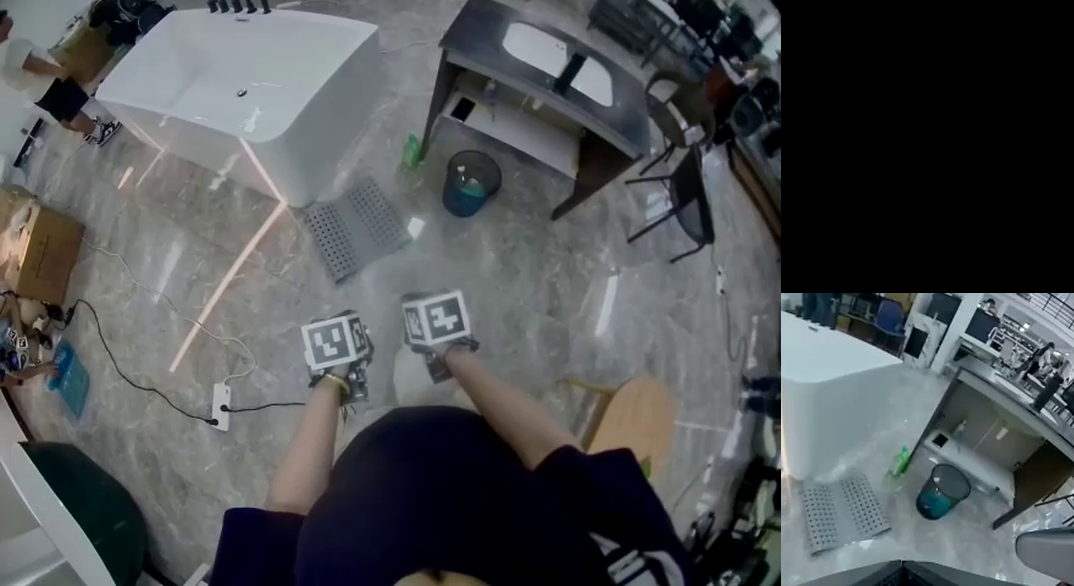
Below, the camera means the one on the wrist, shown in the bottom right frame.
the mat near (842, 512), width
My estimate is 375 mm.
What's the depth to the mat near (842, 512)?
Close to 931 mm.
